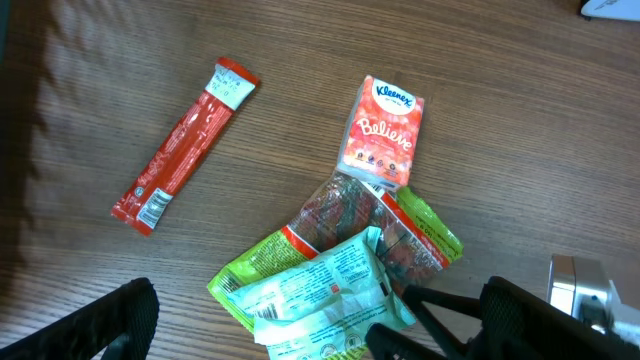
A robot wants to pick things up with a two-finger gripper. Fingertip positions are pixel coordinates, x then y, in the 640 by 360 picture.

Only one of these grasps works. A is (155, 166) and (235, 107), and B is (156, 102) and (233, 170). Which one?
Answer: B

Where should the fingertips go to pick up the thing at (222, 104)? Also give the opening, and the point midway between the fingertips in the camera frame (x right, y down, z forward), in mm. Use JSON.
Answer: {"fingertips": [[157, 126], [215, 167]], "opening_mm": 53, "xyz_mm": [-105, -26, 254]}

